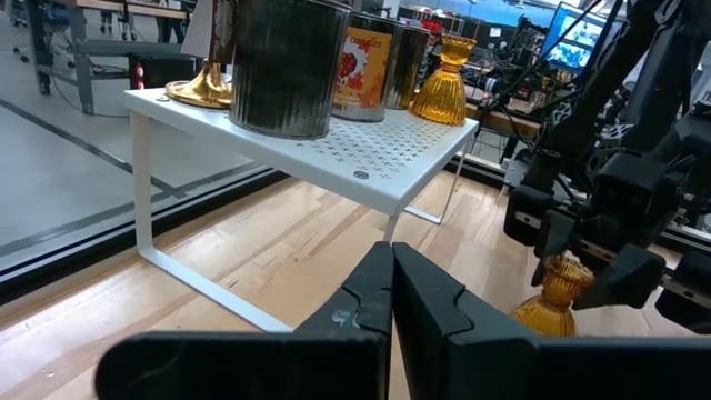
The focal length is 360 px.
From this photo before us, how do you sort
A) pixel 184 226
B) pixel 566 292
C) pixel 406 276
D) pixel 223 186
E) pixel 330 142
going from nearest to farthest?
1. pixel 406 276
2. pixel 330 142
3. pixel 566 292
4. pixel 184 226
5. pixel 223 186

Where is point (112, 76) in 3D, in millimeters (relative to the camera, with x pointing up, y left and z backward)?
(1100, 2123, -3079)

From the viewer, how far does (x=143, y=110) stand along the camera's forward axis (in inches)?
10.65

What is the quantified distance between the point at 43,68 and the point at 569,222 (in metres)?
4.085

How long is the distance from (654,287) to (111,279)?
0.467 metres

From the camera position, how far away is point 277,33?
0.224 meters

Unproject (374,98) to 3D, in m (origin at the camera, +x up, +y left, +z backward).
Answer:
(0.098, -0.016, -0.337)

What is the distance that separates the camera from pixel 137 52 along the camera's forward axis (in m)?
2.936

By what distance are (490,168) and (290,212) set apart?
0.497 m

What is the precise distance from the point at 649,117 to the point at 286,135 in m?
0.424

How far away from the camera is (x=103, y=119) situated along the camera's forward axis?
9.603 ft

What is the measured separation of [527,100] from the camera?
6.194 ft

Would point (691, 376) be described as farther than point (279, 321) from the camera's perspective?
No

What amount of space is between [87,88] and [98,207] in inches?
63.28

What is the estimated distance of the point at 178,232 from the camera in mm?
393

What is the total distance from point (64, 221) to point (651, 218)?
2.169 m

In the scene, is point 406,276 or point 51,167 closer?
point 406,276

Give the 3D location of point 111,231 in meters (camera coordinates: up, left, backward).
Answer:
(-0.028, 0.240, -0.347)

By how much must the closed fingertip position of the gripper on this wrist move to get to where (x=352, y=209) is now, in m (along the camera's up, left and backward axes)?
(0.010, 0.018, -0.415)

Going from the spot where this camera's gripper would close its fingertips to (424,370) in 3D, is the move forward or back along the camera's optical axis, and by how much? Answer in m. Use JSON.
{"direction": "back", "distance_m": 0.038}

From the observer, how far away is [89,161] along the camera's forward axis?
7.418ft

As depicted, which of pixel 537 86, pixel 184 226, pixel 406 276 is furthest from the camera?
pixel 537 86

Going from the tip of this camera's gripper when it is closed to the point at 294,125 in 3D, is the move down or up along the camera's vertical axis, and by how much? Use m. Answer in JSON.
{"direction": "up", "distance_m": 0.074}

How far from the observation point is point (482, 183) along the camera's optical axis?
74.5cm

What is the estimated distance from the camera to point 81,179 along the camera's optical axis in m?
2.060

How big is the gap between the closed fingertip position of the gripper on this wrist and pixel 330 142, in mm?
174

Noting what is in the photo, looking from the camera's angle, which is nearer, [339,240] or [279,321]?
[279,321]
